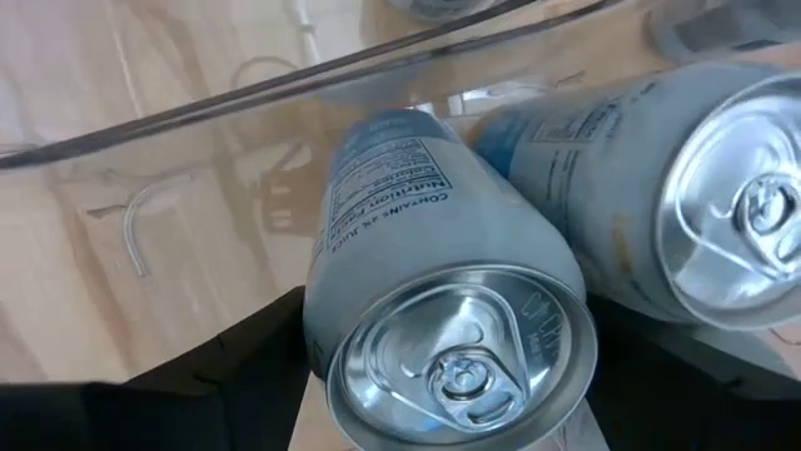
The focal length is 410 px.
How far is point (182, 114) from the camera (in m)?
0.176
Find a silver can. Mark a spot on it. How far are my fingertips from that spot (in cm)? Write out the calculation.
Where the fingertips would meet: at (443, 297), depth ≈ 10.9 cm
Silver can: at (448, 323), depth ≈ 7.2 cm
Ahead = object depth - fingertip depth = 7.2 - 10.9 = -3.7 cm
Right of the fingertips ≈ -0.3 cm
Down from the fingertips ≈ -0.2 cm
Distance = √(ahead² + right² + down²) = √((-3.7)² + (-0.3)² + (-0.2)²) = 3.7 cm
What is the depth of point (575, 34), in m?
0.194
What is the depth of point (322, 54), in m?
0.179
